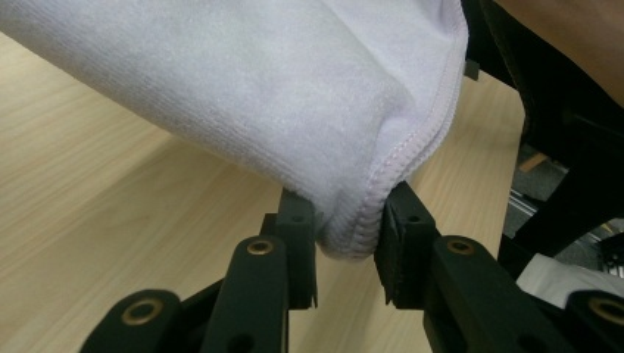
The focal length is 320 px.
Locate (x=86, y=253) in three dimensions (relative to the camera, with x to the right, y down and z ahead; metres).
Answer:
(-0.138, 0.047, 0.194)

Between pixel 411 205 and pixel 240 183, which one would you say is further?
pixel 240 183

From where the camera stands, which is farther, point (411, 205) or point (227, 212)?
point (227, 212)

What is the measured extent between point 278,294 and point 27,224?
21.9 centimetres

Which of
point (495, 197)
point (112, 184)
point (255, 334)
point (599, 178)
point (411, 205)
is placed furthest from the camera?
point (599, 178)

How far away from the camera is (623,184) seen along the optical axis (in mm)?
381

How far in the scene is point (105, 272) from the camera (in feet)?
0.626

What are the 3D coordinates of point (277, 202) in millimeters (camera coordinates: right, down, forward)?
(-27, 20, 248)

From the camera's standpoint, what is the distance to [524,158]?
136.9 centimetres

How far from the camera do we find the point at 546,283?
0.321 m

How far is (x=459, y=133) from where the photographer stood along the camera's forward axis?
35.5cm

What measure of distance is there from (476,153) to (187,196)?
0.290 meters

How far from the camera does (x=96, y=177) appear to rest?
22.2 cm

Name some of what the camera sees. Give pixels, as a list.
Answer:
- hemmed towel (295, 103)

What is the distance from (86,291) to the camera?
18.3 centimetres

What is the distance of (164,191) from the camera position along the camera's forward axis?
0.229m

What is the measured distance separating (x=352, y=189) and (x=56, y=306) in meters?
0.187

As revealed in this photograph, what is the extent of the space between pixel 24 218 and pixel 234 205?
5.02 inches
